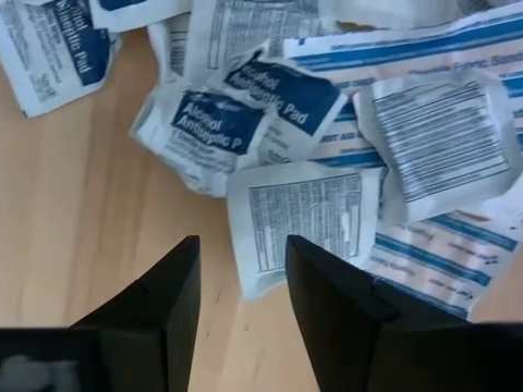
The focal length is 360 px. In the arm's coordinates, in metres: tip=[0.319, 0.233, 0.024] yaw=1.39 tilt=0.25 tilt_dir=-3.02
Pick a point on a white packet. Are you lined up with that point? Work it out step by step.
White packet: pixel (300, 222)
Where the gripper would land: (251, 241)
Error right in the image ≈ 0.017 m
Error up in the image ≈ 0.007 m
Image right, in the arm's axes = (cos(yaw), sin(yaw)) = (cos(1.39), sin(1.39)) = (0.180, 0.984)
Image up, in the arm's axes = (-sin(yaw), cos(yaw)) = (-0.984, 0.180)
Move = error right * image right + error up * image up = 0.017 * (0.180, 0.984) + 0.007 * (-0.984, 0.180) = (-0.004, 0.018) m
Goal = tip + move = (0.319, 0.233) + (-0.004, 0.018) = (0.315, 0.251) m
Distance to move = sqrt((-0.004)^2 + 0.018^2) = 0.018 m
Lined up (within 0.02 m)? 0.018 < 0.02, so yes
